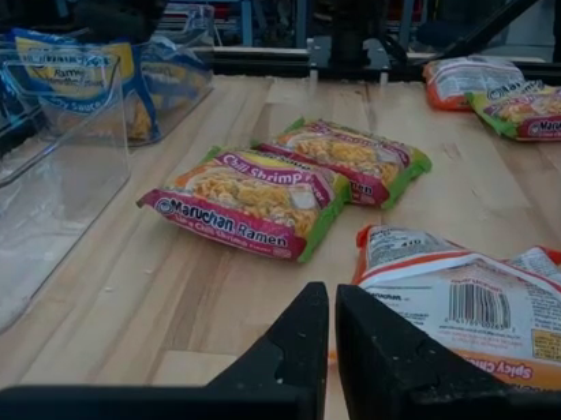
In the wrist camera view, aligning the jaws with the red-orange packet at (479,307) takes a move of 84mm to the right and 61mm down.
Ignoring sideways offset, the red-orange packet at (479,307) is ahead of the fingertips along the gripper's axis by 105mm.
